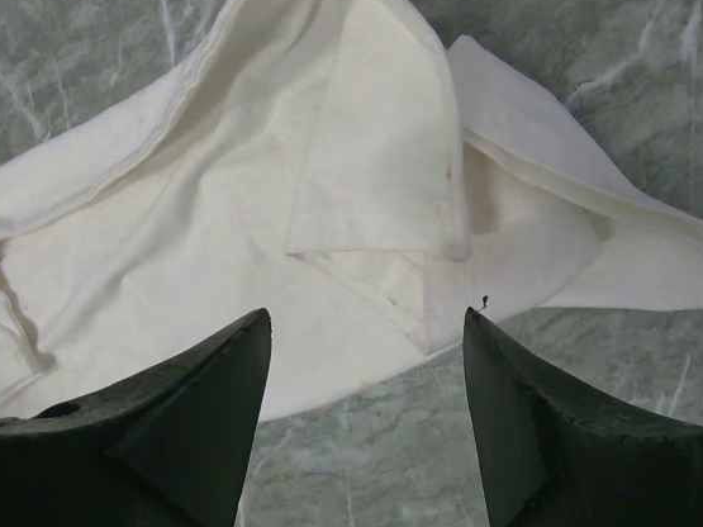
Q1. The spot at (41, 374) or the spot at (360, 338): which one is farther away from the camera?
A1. The spot at (41, 374)

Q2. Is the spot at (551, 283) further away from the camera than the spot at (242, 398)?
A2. Yes

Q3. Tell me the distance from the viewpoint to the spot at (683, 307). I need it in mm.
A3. Approximately 204 millimeters

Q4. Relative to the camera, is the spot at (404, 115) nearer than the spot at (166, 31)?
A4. Yes

